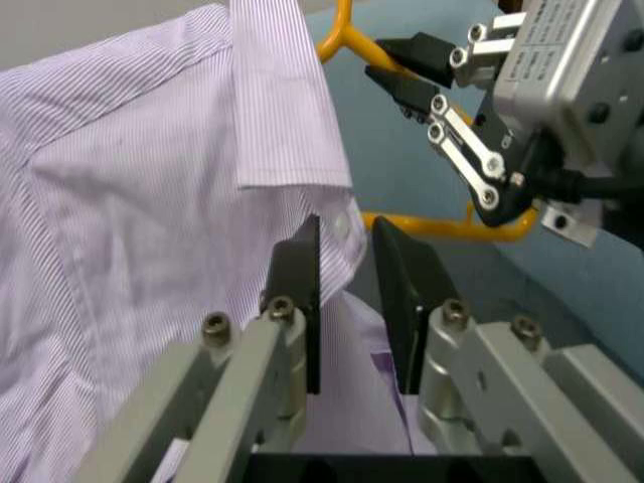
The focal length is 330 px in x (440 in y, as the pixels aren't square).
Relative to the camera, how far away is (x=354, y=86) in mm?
630

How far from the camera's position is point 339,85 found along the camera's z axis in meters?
0.622

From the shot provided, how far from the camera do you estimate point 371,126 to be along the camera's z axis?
2.190ft

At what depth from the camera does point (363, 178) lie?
710 mm

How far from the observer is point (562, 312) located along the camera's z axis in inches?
19.79
